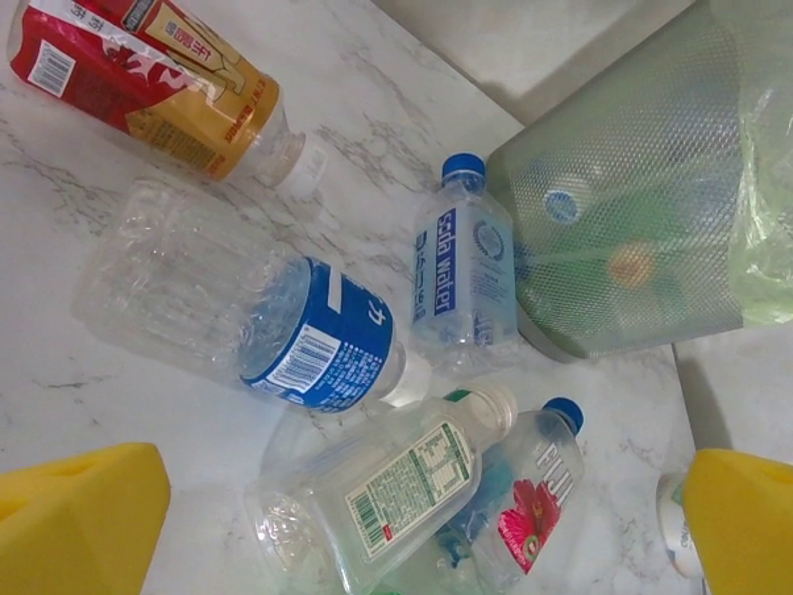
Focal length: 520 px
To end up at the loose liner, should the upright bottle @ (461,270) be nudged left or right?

Right

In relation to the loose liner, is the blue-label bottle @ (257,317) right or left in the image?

Left

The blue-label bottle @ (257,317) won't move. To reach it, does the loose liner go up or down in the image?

Down

